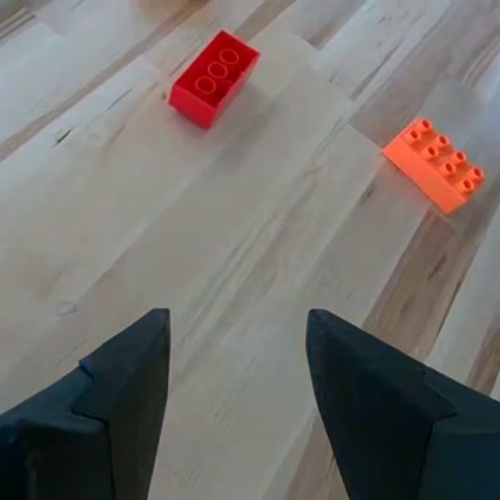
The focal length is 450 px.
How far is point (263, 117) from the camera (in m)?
0.313
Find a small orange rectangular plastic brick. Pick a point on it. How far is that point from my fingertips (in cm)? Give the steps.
Where the fingertips would meet: at (246, 332), depth ≈ 11.0 cm
Small orange rectangular plastic brick: at (438, 167), depth ≈ 30.5 cm
Ahead = object depth − fingertip depth = 30.5 − 11.0 = 19.5 cm
Right of the fingertips ≈ 14.9 cm
Down from the fingertips ≈ -7.8 cm
Straight-line distance = √(ahead² + right² + down²) = √(19.5² + 14.9² + (-7.8)²) = 25.8 cm
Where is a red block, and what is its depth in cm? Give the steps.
Location: (209, 84)
Edges: (193, 61), (234, 94)
Apparent span = √((234 − 193)² + (94 − 61)²) = 53 px
Real span ≈ 3.5 cm
Depth = focal length × real span ÷ apparent span = 450 × 3.5 ÷ 53 = 29.7 cm
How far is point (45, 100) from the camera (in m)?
0.279
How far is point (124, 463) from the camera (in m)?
0.062
